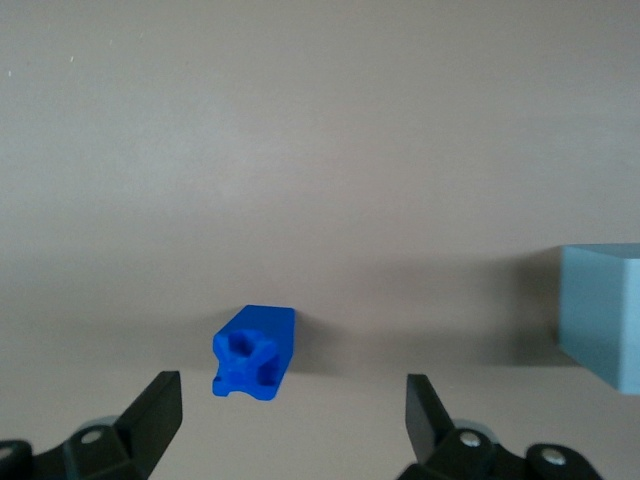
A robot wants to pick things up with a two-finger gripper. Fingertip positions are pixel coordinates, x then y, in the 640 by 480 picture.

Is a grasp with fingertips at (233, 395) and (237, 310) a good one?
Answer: Yes

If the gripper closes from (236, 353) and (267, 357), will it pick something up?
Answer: No

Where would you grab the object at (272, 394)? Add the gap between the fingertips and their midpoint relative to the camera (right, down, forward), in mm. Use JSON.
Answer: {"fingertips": [[208, 350], [296, 360]], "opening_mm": 67, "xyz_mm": [-54, 86, 288]}

